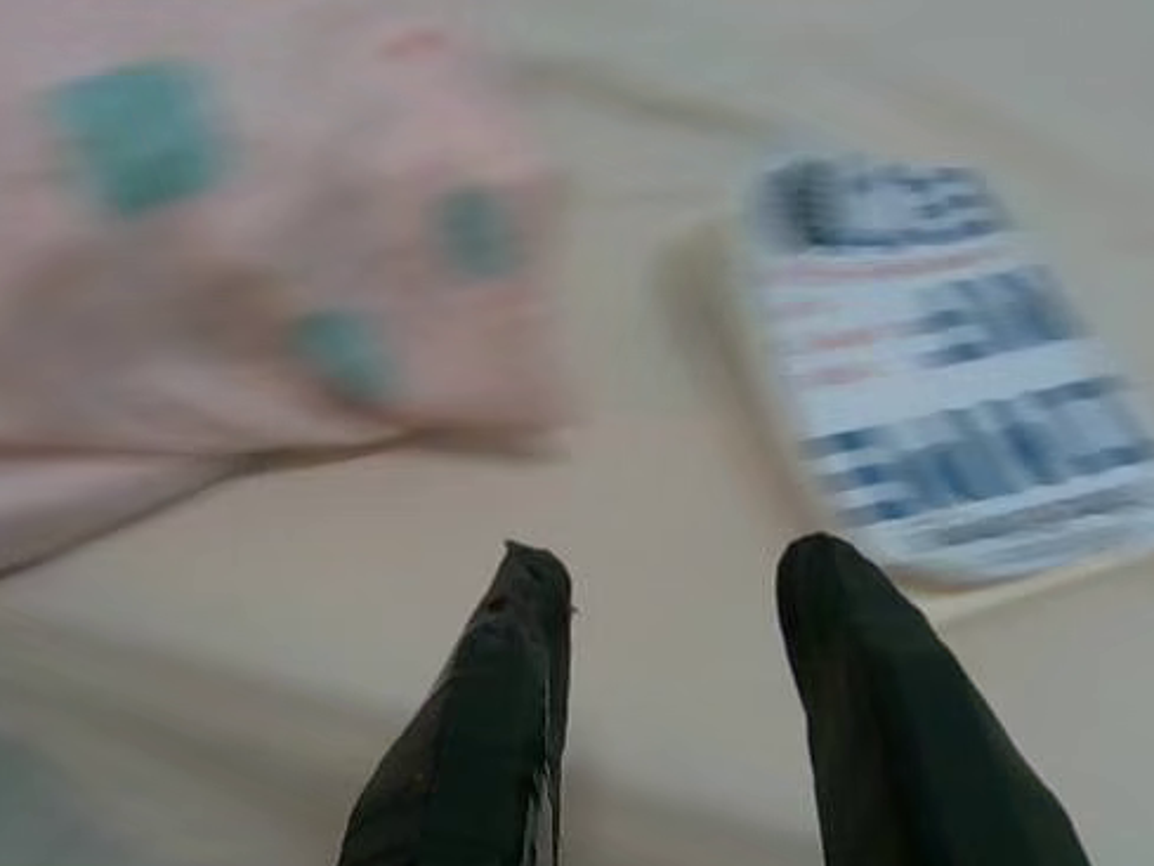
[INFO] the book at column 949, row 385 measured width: 18 centimetres
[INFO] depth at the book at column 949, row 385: 37 centimetres
